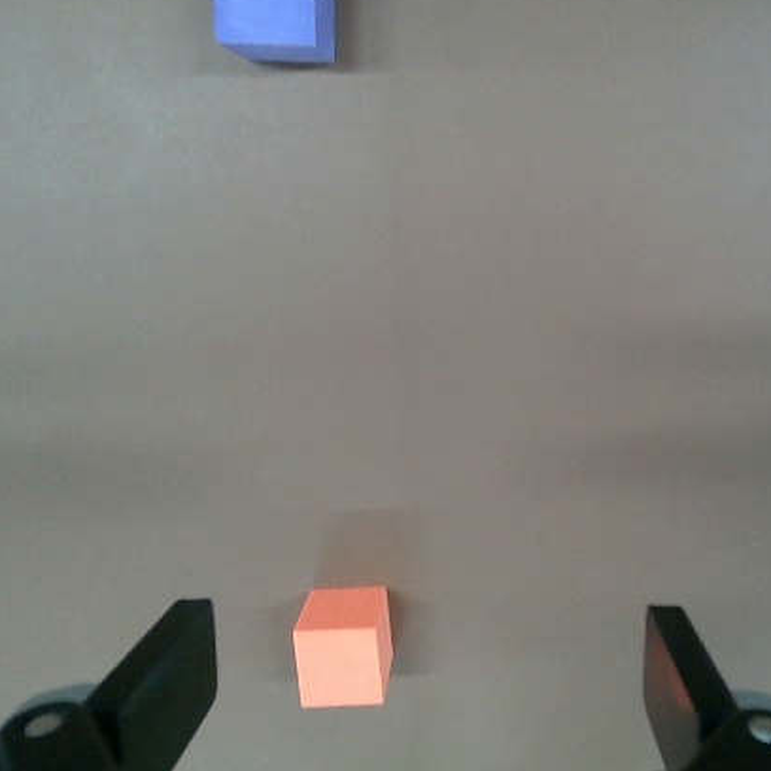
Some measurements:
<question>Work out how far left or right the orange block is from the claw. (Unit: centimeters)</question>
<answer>left by 8.7</answer>
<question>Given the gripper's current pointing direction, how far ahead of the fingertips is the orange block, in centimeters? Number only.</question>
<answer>33.7</answer>
